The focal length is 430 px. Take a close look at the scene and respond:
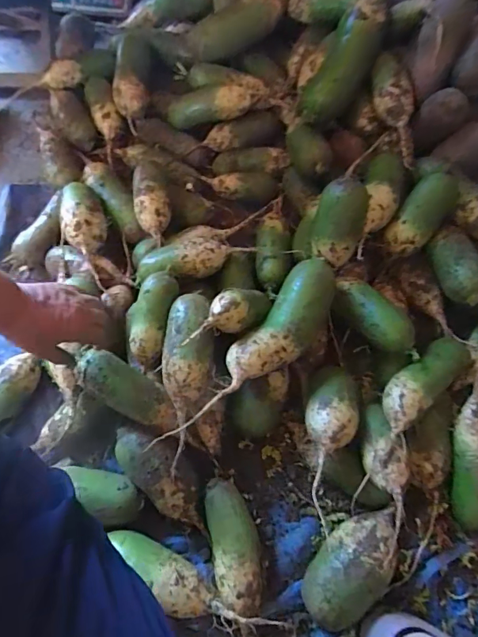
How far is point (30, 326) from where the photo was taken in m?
0.44

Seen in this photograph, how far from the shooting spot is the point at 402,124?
649 millimetres

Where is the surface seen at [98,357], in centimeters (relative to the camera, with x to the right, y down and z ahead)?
(-18.1, 5.1, 55.4)

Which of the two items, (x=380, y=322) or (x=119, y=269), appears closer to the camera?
(x=380, y=322)

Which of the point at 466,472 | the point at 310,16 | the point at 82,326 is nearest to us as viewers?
the point at 82,326

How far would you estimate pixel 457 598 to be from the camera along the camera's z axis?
52.9cm

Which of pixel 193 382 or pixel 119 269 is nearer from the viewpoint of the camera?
pixel 193 382

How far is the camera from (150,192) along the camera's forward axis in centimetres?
67.0

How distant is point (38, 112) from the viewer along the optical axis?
88.1cm

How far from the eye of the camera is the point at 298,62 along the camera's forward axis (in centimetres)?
77.5

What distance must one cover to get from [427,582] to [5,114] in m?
1.08

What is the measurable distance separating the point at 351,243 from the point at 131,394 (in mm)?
354

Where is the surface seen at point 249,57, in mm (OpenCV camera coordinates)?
(21, -506, 835)

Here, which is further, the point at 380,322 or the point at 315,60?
the point at 315,60

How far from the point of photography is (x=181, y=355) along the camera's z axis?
0.54m

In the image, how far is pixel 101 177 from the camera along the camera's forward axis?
0.74 metres

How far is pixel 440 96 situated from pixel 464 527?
0.59 m

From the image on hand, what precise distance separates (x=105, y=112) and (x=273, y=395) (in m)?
0.62

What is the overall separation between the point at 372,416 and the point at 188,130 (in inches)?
23.56

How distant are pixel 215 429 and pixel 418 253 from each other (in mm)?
386

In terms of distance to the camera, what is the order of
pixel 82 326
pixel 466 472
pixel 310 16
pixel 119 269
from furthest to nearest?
pixel 310 16
pixel 119 269
pixel 466 472
pixel 82 326

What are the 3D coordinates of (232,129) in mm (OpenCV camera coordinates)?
(-11, -343, 781)

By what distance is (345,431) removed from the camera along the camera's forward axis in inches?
20.85
